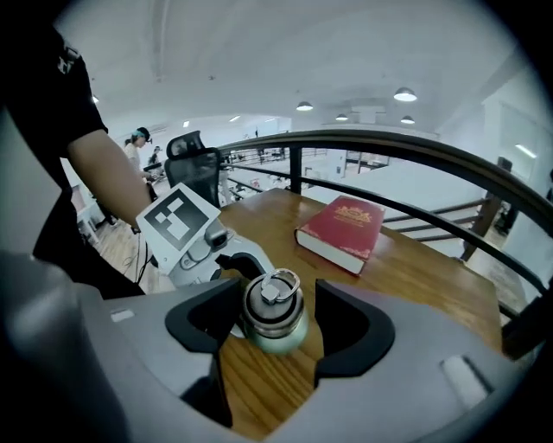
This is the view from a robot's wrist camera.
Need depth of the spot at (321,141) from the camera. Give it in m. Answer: About 0.473 meters
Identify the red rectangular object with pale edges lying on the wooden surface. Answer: It is a thick hardcover book.
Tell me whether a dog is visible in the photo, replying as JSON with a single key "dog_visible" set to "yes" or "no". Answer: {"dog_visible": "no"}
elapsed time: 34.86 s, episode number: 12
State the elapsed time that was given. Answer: The elapsed time is 34.86 s.
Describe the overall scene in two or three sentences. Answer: A gripper with black-tipped jaws is positioned around a pale green container with a metallic top, over a wooden surface beside a curved dark railing. A red book lies on the wood, and a person in dark clothing stands at the left next to another device bearing a black-and-white marker. Behind them is a bright, white indoor space with ceiling lights, an office chair and other people.
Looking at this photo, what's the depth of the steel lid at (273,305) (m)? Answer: About 0.090 meters
